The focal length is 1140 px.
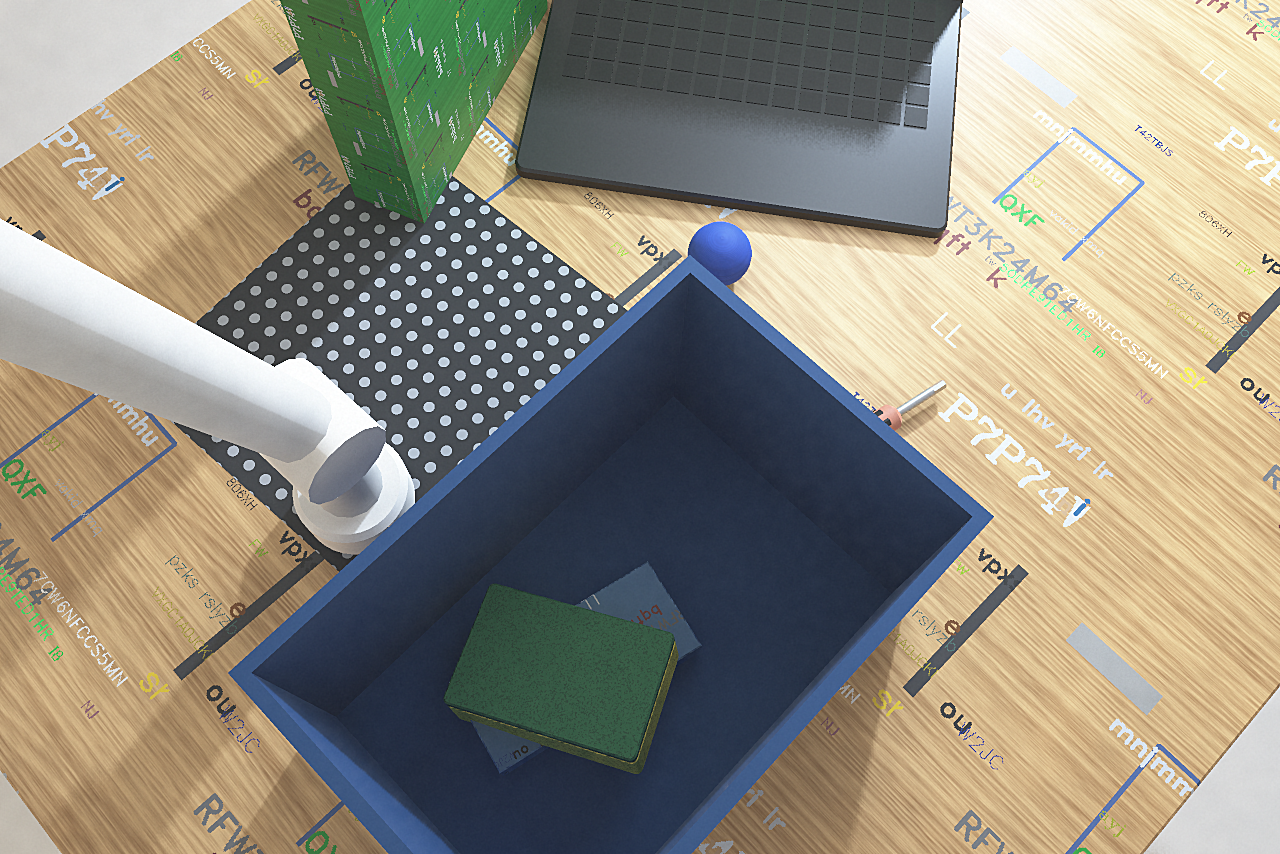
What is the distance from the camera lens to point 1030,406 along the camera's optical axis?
0.747 meters

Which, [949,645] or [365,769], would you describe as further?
[949,645]

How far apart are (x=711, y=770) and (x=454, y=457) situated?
24.9cm

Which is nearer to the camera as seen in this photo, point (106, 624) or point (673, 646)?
point (673, 646)

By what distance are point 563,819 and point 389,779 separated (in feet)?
0.330

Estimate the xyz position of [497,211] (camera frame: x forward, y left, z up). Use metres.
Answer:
(0.789, 0.099, 0.150)

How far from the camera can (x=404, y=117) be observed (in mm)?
686

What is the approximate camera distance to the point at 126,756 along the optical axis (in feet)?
2.150

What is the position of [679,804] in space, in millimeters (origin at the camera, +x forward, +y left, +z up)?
(650, -23, -216)

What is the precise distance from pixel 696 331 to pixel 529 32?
0.330 m

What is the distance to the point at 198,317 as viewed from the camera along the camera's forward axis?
756 millimetres

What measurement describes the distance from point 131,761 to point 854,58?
2.190 ft

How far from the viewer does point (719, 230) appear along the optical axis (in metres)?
0.740

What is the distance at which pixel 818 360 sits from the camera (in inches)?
29.73

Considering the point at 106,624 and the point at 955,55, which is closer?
the point at 106,624

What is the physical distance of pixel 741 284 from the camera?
0.774 meters

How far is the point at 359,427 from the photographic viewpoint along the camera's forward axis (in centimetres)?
57.3
